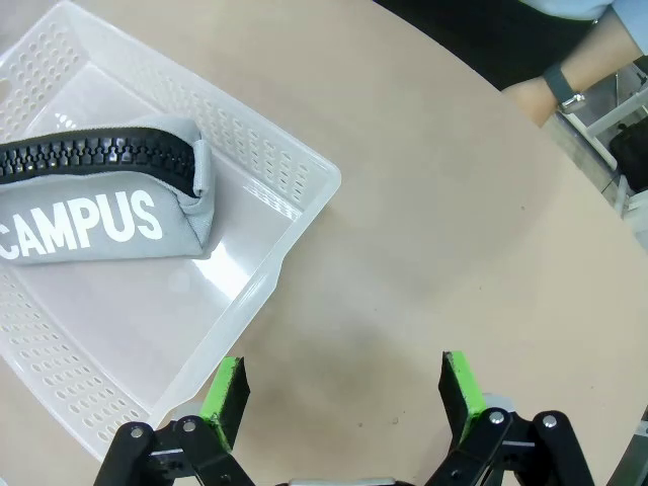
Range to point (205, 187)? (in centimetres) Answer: 19.8 cm
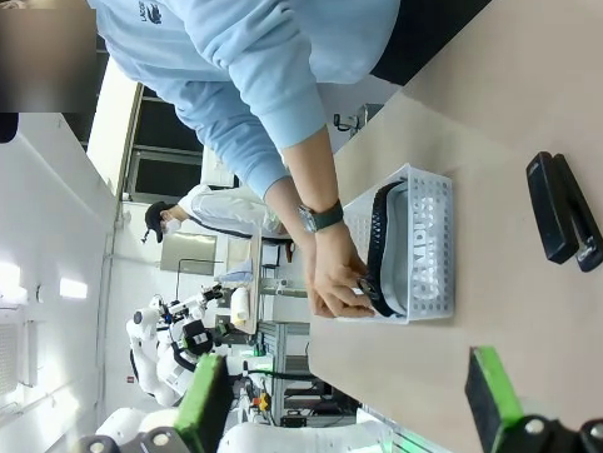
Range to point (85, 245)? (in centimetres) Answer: 410.8 cm
